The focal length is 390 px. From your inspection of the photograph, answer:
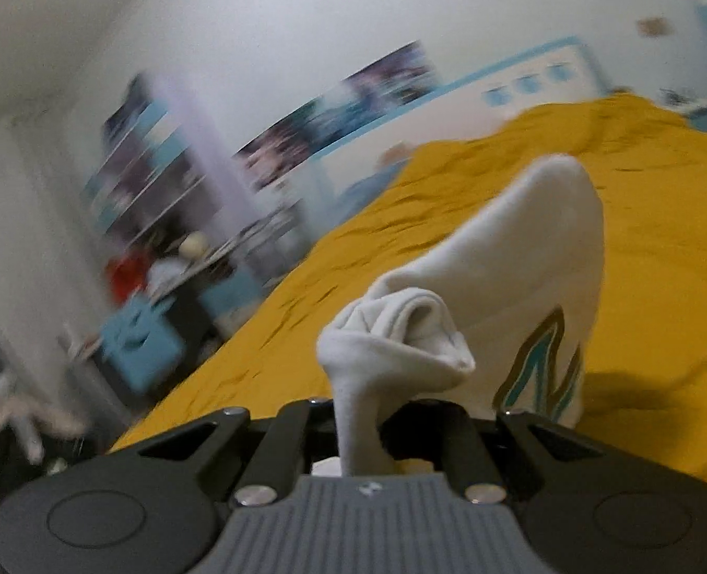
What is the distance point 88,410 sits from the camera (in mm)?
1971

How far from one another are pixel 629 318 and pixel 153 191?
8.670 ft

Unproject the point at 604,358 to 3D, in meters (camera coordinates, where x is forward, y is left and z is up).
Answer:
(0.343, -0.263, -0.076)

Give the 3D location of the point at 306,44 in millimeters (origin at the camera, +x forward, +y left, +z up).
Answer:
(1806, 271, 1307)

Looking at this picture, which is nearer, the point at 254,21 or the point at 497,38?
the point at 497,38

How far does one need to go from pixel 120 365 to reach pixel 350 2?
2.241m

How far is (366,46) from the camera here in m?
1.710

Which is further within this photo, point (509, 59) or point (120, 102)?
point (120, 102)

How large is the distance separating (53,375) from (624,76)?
3496 millimetres

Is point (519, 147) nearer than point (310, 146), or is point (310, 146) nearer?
point (519, 147)

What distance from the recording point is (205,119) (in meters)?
2.057

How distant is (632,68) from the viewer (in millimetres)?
1234

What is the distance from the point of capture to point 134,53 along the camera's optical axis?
214.4 cm

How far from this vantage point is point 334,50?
1.776 m

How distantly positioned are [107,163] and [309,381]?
265.3cm

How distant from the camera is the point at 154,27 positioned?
78.82 inches

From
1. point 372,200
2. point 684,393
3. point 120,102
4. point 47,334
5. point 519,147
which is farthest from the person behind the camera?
point 120,102

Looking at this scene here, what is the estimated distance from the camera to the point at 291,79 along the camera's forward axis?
1.930 meters

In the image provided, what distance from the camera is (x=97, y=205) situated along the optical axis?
244.5 cm

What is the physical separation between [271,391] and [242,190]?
173.0cm

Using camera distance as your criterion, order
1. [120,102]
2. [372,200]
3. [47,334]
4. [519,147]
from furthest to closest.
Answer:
[120,102], [47,334], [372,200], [519,147]

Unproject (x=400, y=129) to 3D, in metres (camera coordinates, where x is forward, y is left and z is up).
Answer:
(1.836, -0.228, 0.789)

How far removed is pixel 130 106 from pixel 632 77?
3100 millimetres
